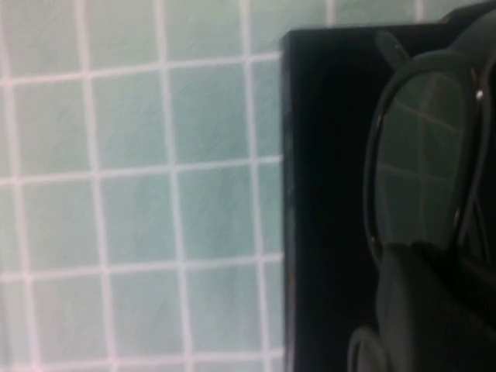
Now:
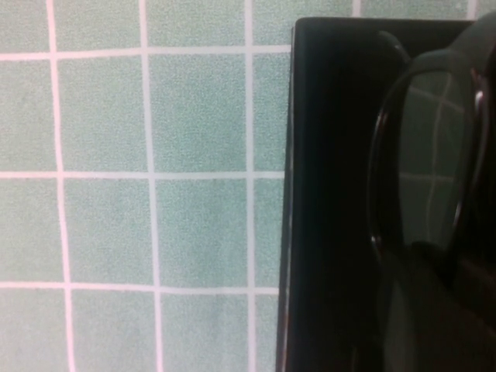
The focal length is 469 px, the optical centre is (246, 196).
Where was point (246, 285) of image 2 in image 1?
[255, 254]
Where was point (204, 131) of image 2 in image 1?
[214, 128]
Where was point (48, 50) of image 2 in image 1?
[82, 71]
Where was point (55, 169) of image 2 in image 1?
[91, 169]
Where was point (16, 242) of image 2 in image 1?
[60, 234]
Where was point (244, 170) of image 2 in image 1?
[248, 157]
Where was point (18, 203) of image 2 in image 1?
[61, 200]
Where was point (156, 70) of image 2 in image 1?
[172, 81]
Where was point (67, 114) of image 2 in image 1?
[100, 122]
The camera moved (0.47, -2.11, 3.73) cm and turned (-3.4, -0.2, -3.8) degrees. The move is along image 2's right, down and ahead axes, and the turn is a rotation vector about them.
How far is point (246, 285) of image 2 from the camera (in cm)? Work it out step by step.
In image 1: (255, 254)
Lens distortion: small
Corrected for the turn = (255, 254) rotated by (3.4, 0.2, 3.8) degrees = (254, 226)
Parallax in y = 226 - 285 = -59 px
Pixels from centre = 226 - 196 = 30 px
Depth = (focal length · move down - pixels from centre · move ahead) / parallax = (469 · (-2.11) - 30 · 3.73) / (-59) = (-989.59 - 111.9) / (-59) = -1101.49 / (-59) = 18.7 cm
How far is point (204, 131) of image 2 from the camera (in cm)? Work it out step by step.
In image 1: (214, 128)
Lens distortion: small
Corrected for the turn = (214, 128) rotated by (3.4, 0.2, 3.8) degrees = (221, 97)
Parallax in y = 97 - 131 = -34 px
Pixels from centre = 97 - 196 = -99 px
Depth = (focal length · move down - pixels from centre · move ahead) / parallax = (469 · (-2.11) - (-99) · 3.73) / (-34) = (-989.59 - (-369.27)) / (-34) = -620.32 / (-34) = 18.2 cm
